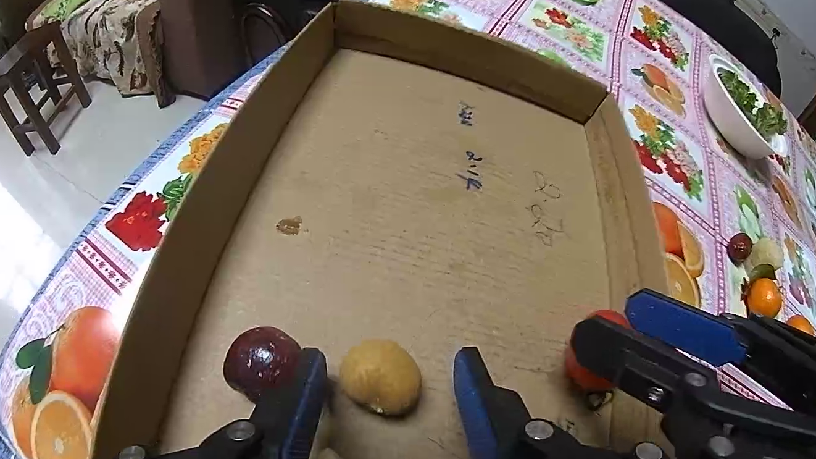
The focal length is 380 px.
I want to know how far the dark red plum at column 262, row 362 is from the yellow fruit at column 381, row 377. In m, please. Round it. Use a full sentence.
Measured point to point, the dark red plum at column 262, row 362 and the yellow fruit at column 381, row 377 are 0.04 m apart.
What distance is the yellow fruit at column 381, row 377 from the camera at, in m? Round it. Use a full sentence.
The range from the camera to the yellow fruit at column 381, row 377 is 0.12 m.
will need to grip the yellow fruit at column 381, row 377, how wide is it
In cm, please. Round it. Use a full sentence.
From the image, the width of the yellow fruit at column 381, row 377 is estimated at 3 cm.
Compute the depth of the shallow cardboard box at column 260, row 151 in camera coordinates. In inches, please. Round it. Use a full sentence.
Seen from the camera, the shallow cardboard box at column 260, row 151 lies at a depth of 7 in.
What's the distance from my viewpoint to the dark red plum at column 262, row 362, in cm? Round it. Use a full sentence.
In this image, the depth of the dark red plum at column 262, row 362 is roughly 12 cm.
